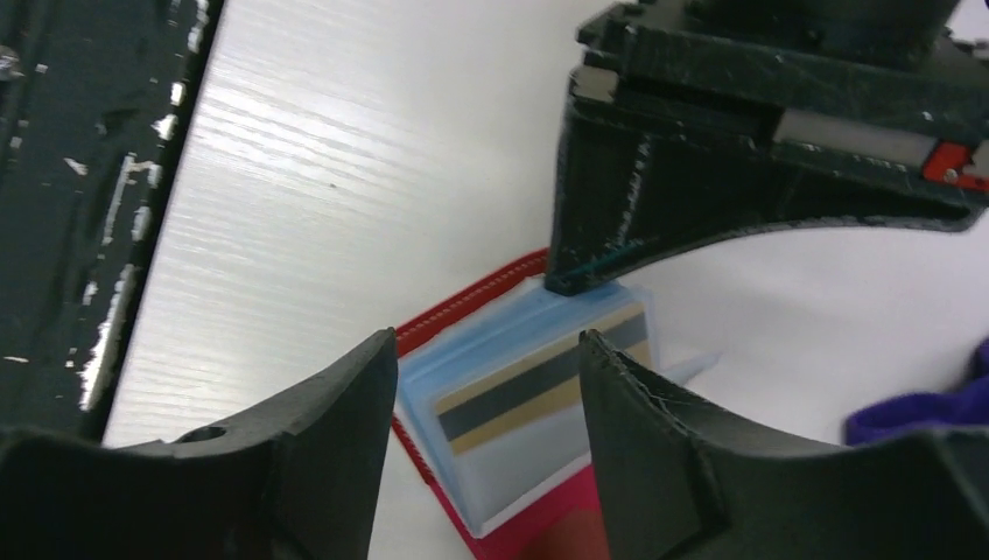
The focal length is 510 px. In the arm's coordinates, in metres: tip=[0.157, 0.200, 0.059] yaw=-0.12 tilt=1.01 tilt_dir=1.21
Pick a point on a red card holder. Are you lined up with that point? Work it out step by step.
Red card holder: at (554, 530)
Where the gripper would land, going straight down: (445, 334)
Offset right in the picture ≈ 0.047 m
Offset up in the picture ≈ -0.080 m
Picture right, in the arm's axes = (cos(yaw), sin(yaw)) = (cos(-0.12), sin(-0.12)) = (0.993, -0.120)
Picture up, in the arm's axes = (-sin(yaw), cos(yaw)) = (0.120, 0.993)
Move = offset right × picture right + offset up × picture up = 0.047 × (0.993, -0.120) + (-0.080) × (0.120, 0.993) = (0.037, -0.085) m
Target = tip + move = (0.157, 0.200) + (0.037, -0.085) = (0.194, 0.115) m
Length of the move = √(0.037² + (-0.085)²) = 0.093 m
Lined up (within 0.02 m)? 0.093 ≥ 0.02, so no
